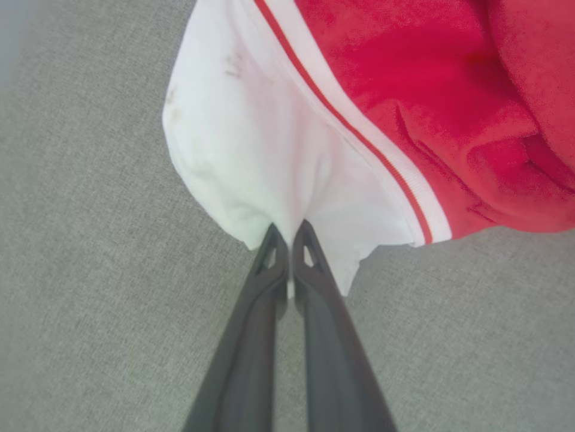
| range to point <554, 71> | 3.7 inches |
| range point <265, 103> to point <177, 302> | 4.8 inches |
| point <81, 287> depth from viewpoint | 7.2 inches |
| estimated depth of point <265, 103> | 4.7 inches |
